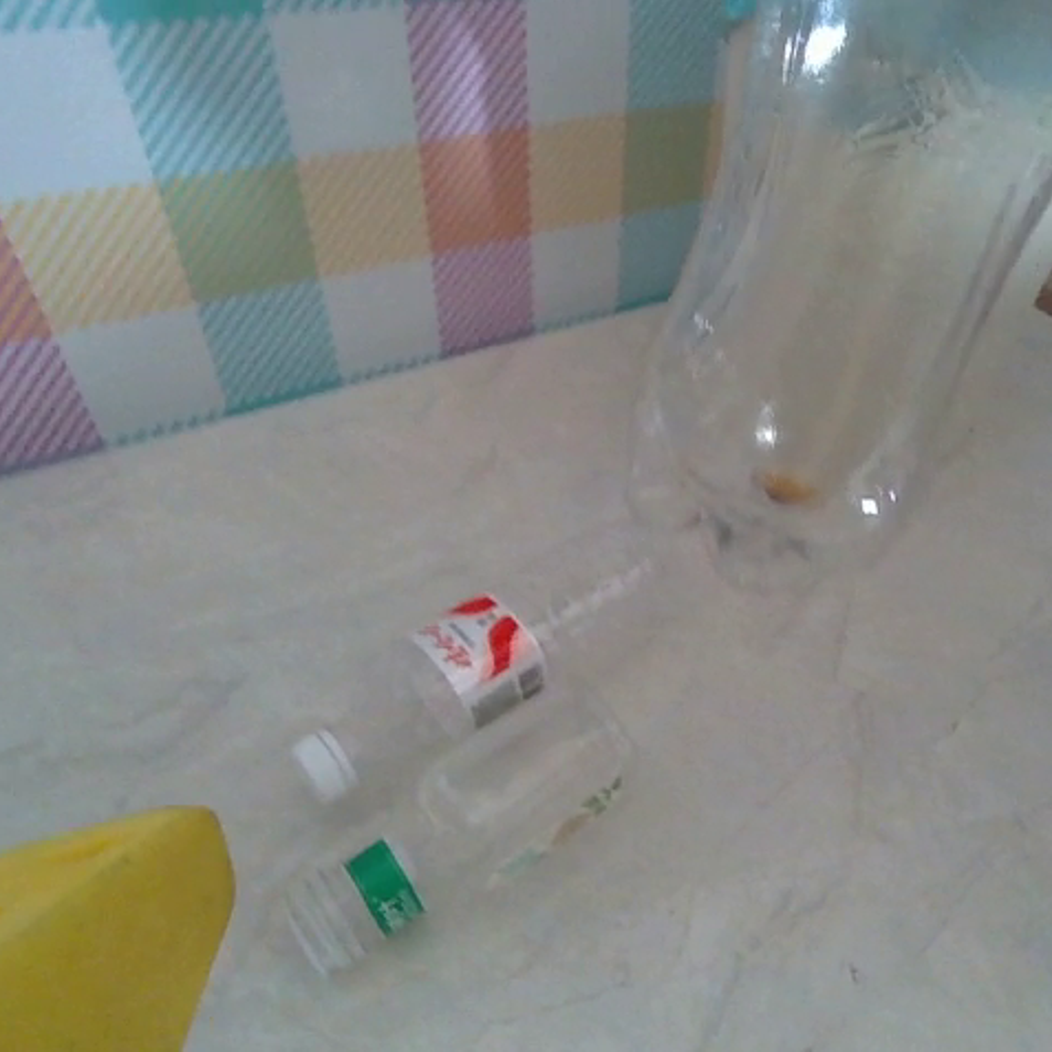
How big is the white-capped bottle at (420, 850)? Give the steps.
Real size: about 16.1 cm
Edges: (289, 930), (619, 730)
Size in pixels = sqrt((619 - 289)^2 + (930 - 730)^2) = 386 px
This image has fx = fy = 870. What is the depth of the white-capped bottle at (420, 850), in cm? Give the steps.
Distance = focal length * real size / size in pixels = 870 * 16.1 / 386 = 36.3 cm
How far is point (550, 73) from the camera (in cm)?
64.3
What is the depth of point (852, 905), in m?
0.41
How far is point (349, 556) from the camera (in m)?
0.55
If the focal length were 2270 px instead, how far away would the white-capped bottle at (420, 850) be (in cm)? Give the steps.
Distance = focal length * real size / size in pixels = 2270 * 16.1 / 386 = 94.7 cm
